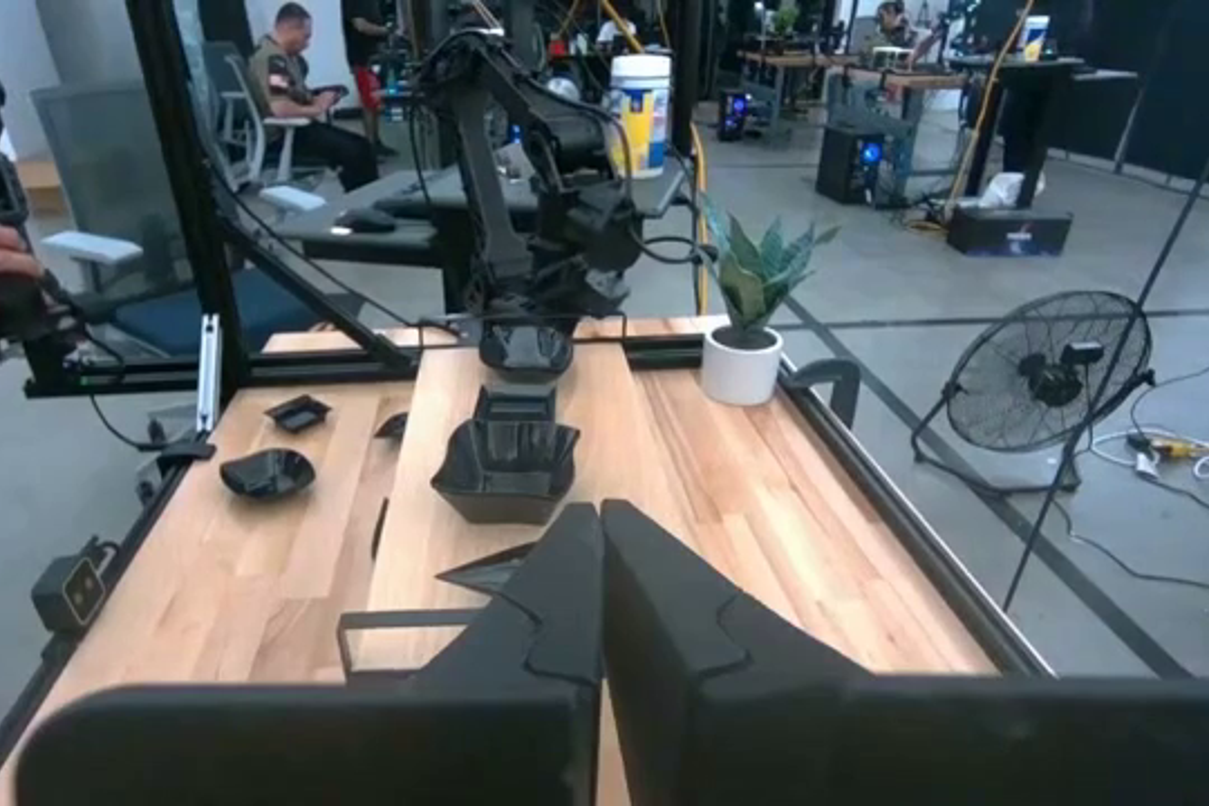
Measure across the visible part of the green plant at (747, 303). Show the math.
Actual span: about 14.4 cm
Endpoints: (738, 344), (766, 229)
Apparent span = sqrt((766 - 738)^2 + (344 - 229)^2) = 118 px
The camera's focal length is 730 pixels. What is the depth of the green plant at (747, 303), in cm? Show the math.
Distance = focal length * actual span / apparent span = 730 * 14.4 / 118 = 89.1 cm
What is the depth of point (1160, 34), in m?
4.32
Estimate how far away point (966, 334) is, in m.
3.11
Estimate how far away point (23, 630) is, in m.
1.68
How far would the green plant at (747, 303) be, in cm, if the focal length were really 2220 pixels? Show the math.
Distance = focal length * actual span / apparent span = 2220 * 14.4 / 118 = 270.9 cm
